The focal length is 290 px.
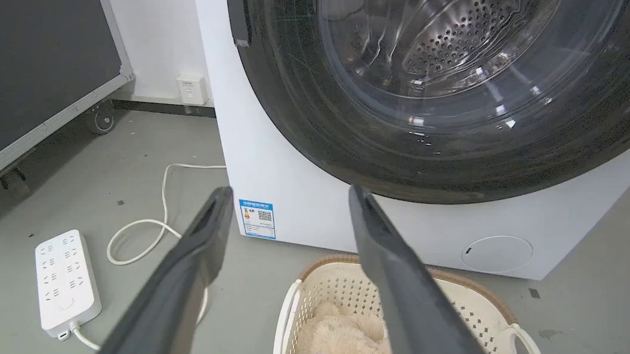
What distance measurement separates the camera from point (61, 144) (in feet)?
3.156

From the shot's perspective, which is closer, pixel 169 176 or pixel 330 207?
pixel 330 207

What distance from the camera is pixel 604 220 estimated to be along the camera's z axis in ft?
2.377

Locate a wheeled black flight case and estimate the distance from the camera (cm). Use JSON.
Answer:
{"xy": [9, 59], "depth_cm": 61.3}

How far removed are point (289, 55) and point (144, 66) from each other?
0.927m

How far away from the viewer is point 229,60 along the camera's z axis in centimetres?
37.8

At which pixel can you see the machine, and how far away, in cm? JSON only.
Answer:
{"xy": [276, 167], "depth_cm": 48.8}

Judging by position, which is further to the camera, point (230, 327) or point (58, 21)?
point (58, 21)

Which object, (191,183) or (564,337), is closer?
(564,337)

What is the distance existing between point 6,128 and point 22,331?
18.85 inches

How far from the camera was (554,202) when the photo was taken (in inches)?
17.48

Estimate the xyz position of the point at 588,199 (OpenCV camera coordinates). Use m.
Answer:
(0.401, 0.034, 0.432)

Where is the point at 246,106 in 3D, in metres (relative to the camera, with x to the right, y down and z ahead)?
(-0.101, -0.103, 0.421)

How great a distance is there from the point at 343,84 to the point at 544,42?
0.796ft

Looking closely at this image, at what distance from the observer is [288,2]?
0.320m

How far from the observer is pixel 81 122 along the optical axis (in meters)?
1.038

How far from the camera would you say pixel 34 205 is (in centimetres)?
73.3

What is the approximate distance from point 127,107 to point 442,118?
1.215m

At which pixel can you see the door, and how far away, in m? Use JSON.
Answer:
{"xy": [301, 120], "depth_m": 0.388}

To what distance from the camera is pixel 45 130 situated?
28.73 inches
